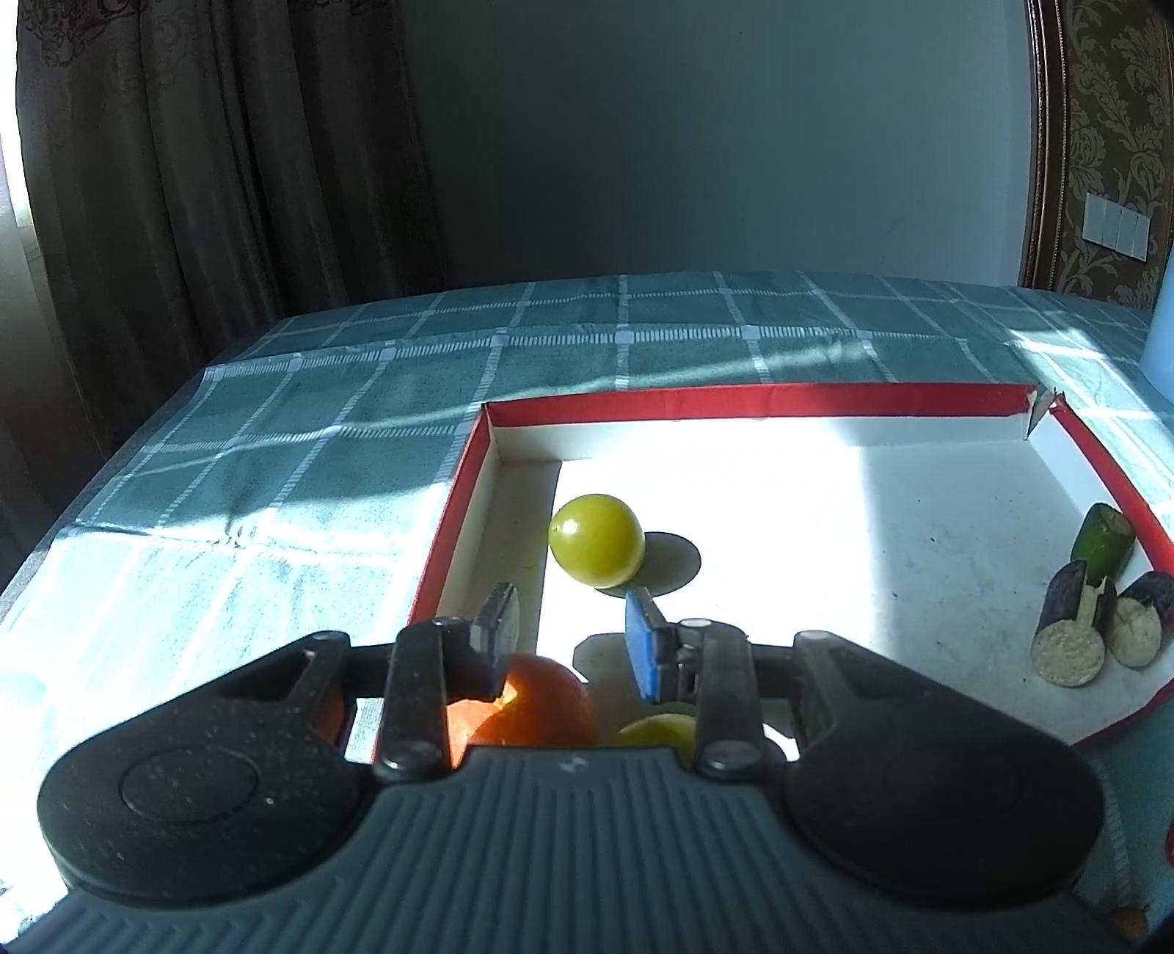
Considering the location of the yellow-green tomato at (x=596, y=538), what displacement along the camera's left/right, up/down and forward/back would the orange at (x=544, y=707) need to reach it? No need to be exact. right 2 centimeters, then up 3 centimeters, then forward 6 centimeters
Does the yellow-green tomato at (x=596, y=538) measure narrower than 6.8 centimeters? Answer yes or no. yes
